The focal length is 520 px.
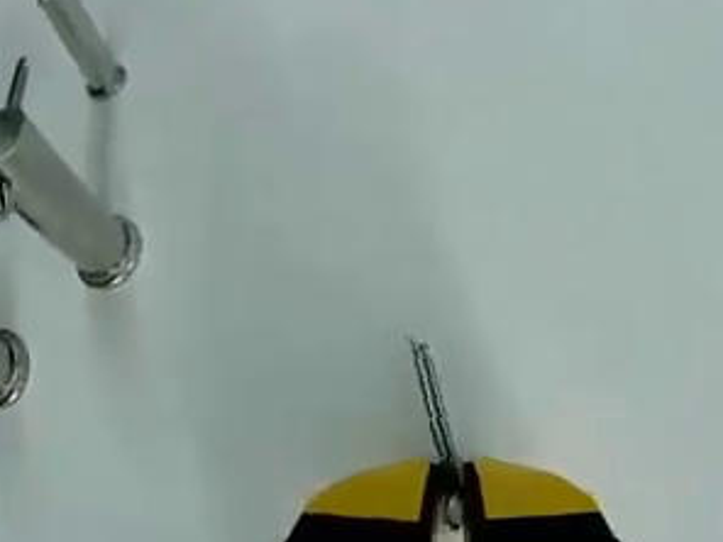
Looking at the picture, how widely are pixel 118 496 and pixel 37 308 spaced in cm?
7.2

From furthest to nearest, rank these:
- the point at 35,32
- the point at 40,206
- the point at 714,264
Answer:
1. the point at 35,32
2. the point at 714,264
3. the point at 40,206

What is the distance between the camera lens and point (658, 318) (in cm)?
14.0

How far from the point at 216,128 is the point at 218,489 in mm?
123

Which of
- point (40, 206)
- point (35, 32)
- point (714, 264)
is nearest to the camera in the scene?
point (40, 206)

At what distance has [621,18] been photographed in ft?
0.624

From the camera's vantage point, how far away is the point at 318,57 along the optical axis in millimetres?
189

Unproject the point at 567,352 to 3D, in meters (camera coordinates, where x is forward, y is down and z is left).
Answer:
(0.139, 0.024, -0.059)

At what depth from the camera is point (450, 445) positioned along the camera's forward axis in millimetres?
132

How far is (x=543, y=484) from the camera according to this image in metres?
0.096

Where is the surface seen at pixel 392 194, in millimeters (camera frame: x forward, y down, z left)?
(163, -25, -10)

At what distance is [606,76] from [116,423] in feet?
0.708

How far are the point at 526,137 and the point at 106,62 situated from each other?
0.167m

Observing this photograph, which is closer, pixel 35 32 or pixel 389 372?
pixel 389 372

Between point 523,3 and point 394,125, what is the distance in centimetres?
9.1

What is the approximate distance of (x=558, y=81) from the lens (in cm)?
17.7

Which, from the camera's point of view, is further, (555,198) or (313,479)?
(555,198)

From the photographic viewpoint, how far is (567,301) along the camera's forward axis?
5.72 inches

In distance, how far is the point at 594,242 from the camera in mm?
151

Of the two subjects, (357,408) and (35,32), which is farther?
(35,32)

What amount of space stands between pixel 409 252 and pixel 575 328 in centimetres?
5.5

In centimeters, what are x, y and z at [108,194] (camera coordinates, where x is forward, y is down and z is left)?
(17.3, -2.6, 9.4)

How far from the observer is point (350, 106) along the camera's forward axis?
0.178 m
